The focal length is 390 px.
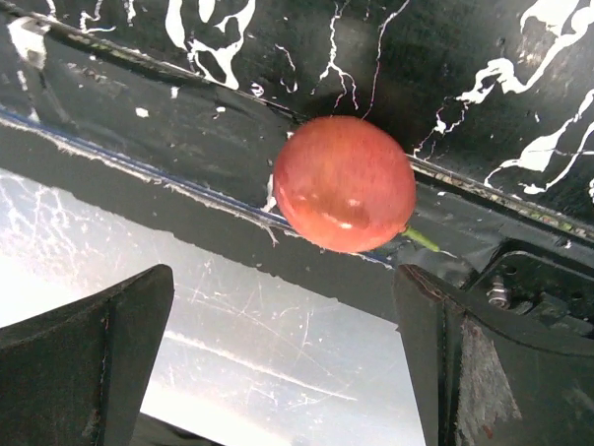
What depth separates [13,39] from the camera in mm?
216

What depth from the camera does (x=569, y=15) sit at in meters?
0.14

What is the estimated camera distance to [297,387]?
1.317 feet

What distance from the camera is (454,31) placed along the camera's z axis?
0.15 metres

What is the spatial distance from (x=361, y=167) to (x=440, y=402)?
8.9cm

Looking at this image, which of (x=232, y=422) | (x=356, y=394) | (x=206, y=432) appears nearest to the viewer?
(x=356, y=394)

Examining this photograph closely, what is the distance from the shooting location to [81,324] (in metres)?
0.09

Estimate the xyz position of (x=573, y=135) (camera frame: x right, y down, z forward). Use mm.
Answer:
(120, -38, 165)

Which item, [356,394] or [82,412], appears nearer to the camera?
[82,412]

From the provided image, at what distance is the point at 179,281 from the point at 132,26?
0.659ft

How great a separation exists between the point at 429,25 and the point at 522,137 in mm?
66

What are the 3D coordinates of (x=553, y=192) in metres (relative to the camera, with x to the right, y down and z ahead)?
(0.124, -0.015, 0.184)

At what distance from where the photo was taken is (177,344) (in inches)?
16.19

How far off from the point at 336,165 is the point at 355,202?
0.02 metres

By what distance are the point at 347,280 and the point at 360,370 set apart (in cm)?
12.2

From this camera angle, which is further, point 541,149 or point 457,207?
point 457,207

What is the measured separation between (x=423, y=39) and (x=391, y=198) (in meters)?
0.07

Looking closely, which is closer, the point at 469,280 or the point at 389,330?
the point at 469,280

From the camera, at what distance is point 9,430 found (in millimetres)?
65

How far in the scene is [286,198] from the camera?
6.72 inches

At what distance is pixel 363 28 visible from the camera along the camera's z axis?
16.1cm

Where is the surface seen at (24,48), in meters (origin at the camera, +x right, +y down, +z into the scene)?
(-0.152, -0.097, 0.218)

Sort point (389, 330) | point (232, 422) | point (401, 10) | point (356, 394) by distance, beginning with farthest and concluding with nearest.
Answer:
1. point (232, 422)
2. point (356, 394)
3. point (389, 330)
4. point (401, 10)
